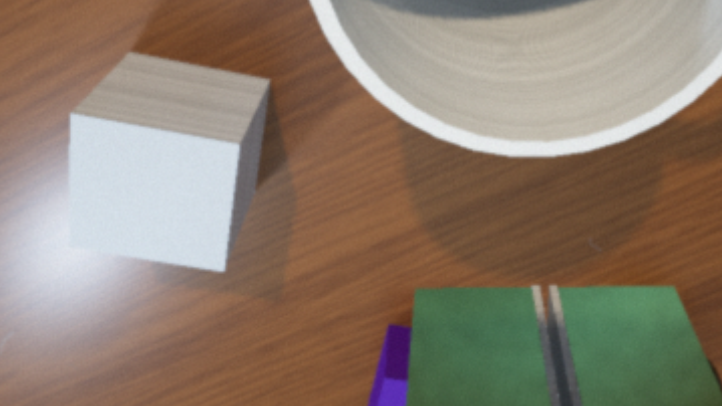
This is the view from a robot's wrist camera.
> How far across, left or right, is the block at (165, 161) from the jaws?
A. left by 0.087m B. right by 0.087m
A. left by 0.087m
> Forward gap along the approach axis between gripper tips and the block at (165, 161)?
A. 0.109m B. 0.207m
A. 0.109m
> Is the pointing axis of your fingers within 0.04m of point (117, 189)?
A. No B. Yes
A. No
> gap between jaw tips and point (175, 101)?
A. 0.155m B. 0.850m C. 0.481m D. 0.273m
A. 0.155m
